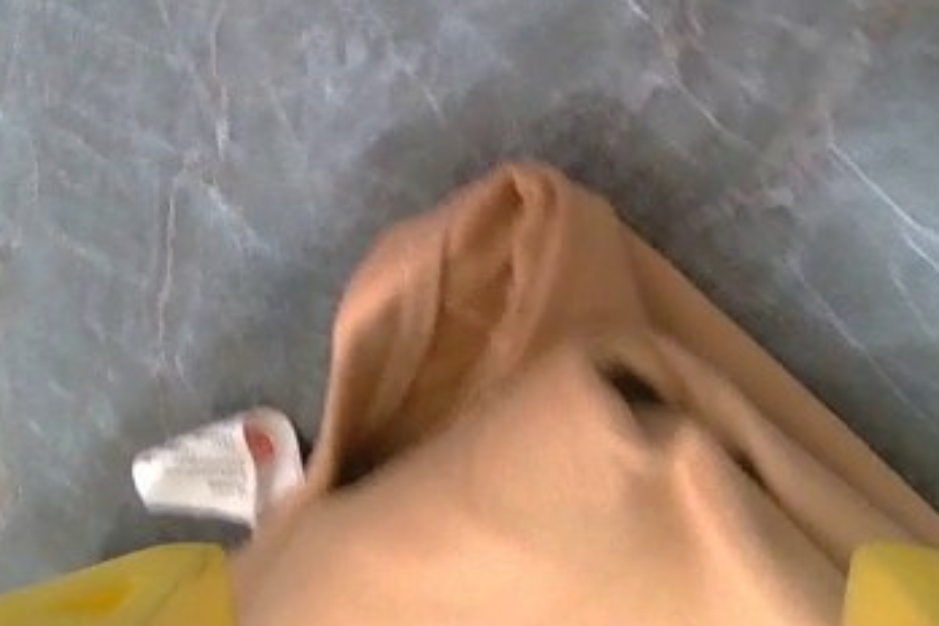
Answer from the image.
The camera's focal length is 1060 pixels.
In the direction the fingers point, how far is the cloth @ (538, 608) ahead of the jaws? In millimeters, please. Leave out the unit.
19
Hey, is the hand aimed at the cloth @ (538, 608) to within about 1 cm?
nope
